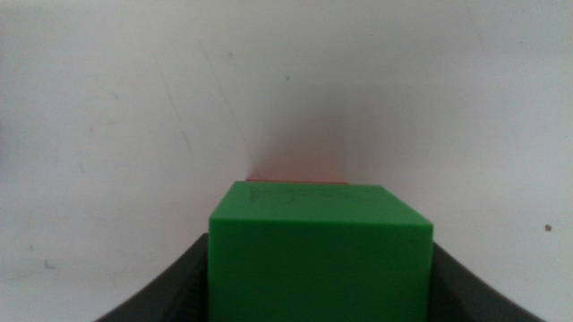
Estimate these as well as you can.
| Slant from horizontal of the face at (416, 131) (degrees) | 0 |
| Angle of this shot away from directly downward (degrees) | 3 |
